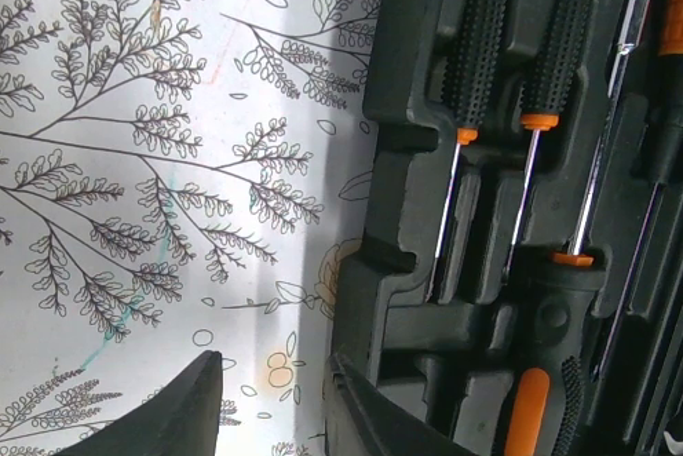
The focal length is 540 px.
For it to be horizontally centred in the picture, the stubby screwdriver seen at [468, 75] would have to travel to the left.
Direction to move the gripper sideways, toward the black case seen at [438, 356]: right.
For the black case seen at [438, 356] versus the stubby screwdriver seen at [468, 75] in the camera frame, the vertical direction is down.
